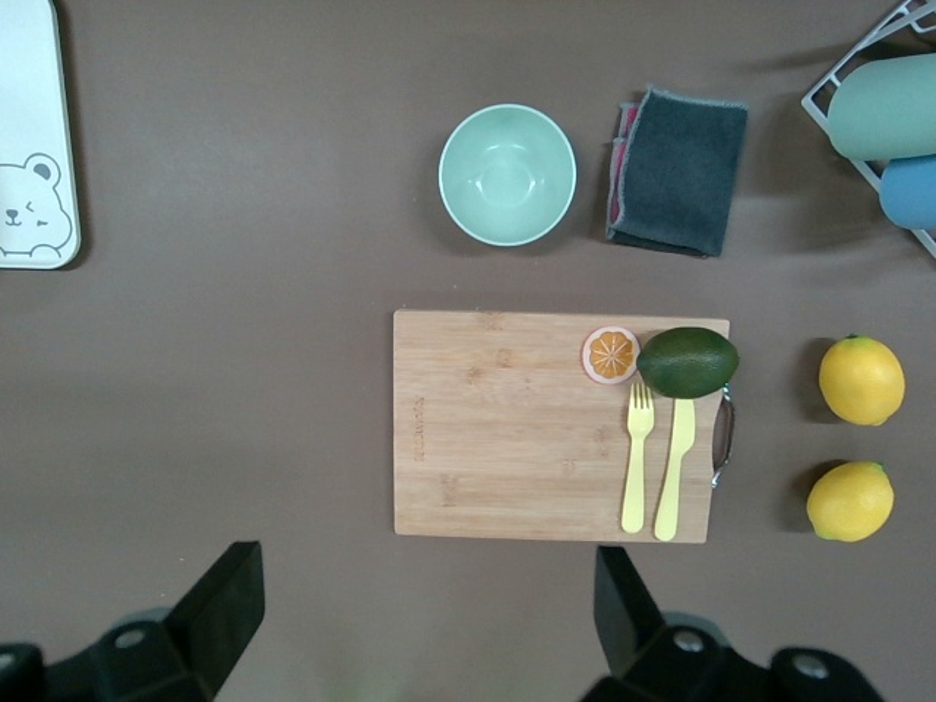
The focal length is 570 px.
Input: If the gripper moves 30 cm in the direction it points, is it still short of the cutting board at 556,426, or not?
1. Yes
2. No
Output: 1
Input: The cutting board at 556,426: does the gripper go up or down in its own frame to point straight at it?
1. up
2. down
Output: 2
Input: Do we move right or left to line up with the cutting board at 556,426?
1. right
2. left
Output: 1
